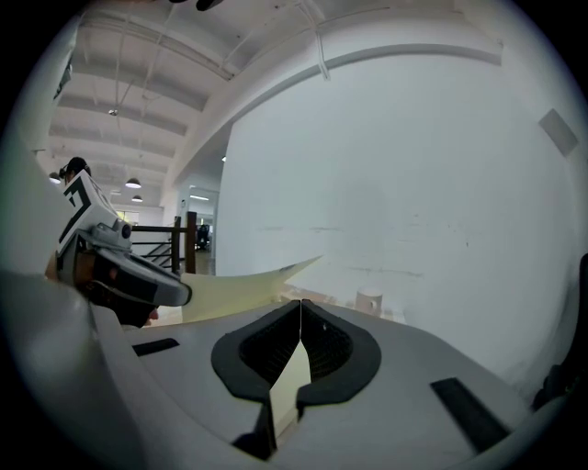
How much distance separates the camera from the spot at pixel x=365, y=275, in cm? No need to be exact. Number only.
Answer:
49
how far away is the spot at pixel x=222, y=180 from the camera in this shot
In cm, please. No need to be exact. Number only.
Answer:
115
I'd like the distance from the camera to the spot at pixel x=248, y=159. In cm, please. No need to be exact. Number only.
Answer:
94
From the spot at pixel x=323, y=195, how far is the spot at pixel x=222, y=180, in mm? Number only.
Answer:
1030
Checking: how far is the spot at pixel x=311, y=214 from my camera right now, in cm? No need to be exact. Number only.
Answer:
63
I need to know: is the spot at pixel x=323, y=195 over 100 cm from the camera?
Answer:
Nope
